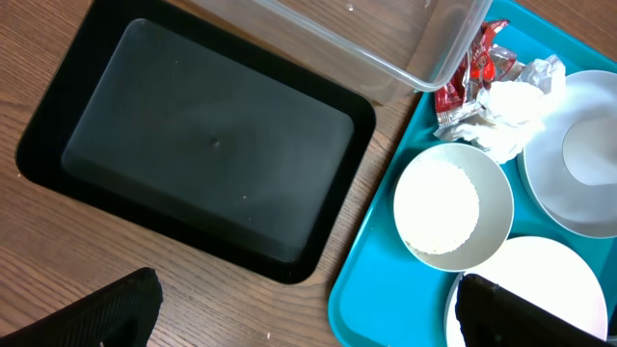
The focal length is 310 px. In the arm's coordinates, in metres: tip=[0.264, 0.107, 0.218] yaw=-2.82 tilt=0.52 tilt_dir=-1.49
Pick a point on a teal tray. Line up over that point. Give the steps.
Teal tray: pixel (387, 304)
Spot straight below the gripper: (278, 218)
Offset right in the image ≈ 0.115 m
Offset up in the image ≈ -0.090 m
Image right, in the arm's axes = (cos(yaw), sin(yaw)) = (cos(-2.82), sin(-2.82)) = (-0.949, -0.316)
Image up, in the arm's axes = (-sin(yaw), cos(yaw)) = (0.316, -0.949)
Move = offset right × image right + offset up × image up = 0.115 × (-0.949, -0.316) + (-0.090) × (0.316, -0.949) = (-0.138, 0.049) m
New position = tip + move = (0.264, 0.107) + (-0.138, 0.049) = (0.126, 0.156) m
Distance to move = √((-0.138)² + 0.049²) = 0.146 m
Lined up already (within 0.02 m)? 0.146 ≥ 0.02, so no
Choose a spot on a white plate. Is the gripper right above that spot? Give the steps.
White plate: pixel (534, 266)
Spot straight below the gripper: (278, 218)
Offset right in the image ≈ 0.284 m
Offset up in the image ≈ -0.053 m
Image right, in the arm's axes = (cos(yaw), sin(yaw)) = (cos(-2.82), sin(-2.82)) = (-0.949, -0.316)
Image up, in the arm's axes = (-sin(yaw), cos(yaw)) = (0.316, -0.949)
Move = offset right × image right + offset up × image up = 0.284 × (-0.949, -0.316) + (-0.053) × (0.316, -0.949) = (-0.286, -0.039) m
New position = tip + move = (0.264, 0.107) + (-0.286, -0.039) = (-0.022, 0.068) m
Distance to move = √((-0.286)² + (-0.039)²) = 0.289 m
Lined up (within 0.02 m)? 0.289 ≥ 0.02, so no
